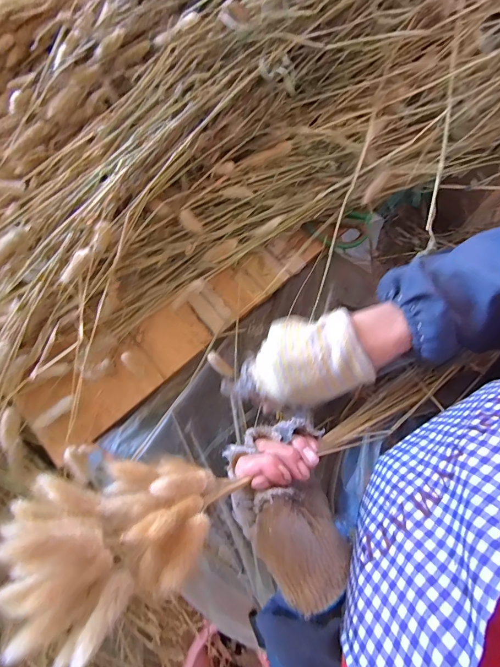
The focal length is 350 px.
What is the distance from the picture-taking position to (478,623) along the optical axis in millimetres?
151

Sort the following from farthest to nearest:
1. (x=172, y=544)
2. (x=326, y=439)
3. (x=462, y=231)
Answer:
1. (x=462, y=231)
2. (x=326, y=439)
3. (x=172, y=544)

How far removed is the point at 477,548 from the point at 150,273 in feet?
1.247

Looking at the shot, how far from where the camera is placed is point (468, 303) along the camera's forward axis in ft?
1.034

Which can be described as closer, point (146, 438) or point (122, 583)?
point (122, 583)

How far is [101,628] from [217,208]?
37.9 cm

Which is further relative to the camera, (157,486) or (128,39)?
(128,39)

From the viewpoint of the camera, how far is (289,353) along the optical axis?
0.320m

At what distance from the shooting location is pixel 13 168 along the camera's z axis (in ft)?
1.260

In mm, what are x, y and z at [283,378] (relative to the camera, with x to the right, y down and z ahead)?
(30, 40, 315)

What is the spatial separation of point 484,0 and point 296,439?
1.821 ft

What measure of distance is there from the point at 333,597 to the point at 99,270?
391 millimetres

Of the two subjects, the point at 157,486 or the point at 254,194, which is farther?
the point at 254,194

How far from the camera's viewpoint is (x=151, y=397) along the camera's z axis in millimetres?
403

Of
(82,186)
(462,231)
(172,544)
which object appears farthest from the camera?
(462,231)

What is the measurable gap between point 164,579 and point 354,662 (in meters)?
0.119

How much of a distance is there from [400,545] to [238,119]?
42.2 cm

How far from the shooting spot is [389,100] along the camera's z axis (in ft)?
1.298

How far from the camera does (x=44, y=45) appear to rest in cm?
40.2

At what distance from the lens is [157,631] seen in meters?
0.569

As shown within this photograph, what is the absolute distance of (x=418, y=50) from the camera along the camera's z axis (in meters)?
0.438

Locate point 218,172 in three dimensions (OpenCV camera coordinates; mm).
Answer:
(-36, -182, 393)

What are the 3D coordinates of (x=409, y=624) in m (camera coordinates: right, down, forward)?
(0.082, 0.151, 0.179)
